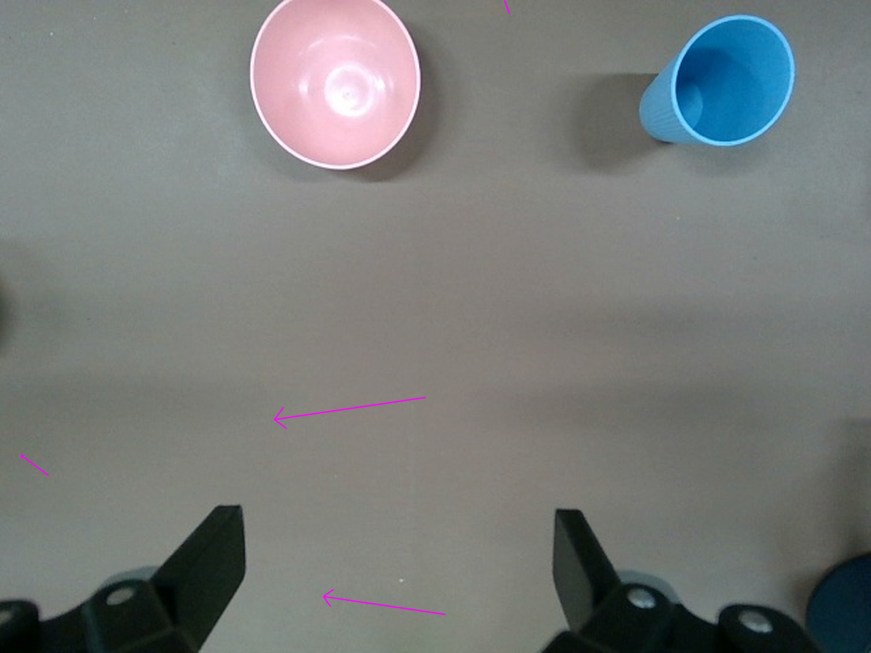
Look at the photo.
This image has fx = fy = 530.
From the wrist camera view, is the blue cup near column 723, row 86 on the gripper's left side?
no
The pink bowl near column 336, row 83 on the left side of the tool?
yes
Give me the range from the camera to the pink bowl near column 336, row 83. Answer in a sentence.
That's 45.5 cm.
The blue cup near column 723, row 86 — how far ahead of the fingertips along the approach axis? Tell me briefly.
Approximately 28.6 cm.
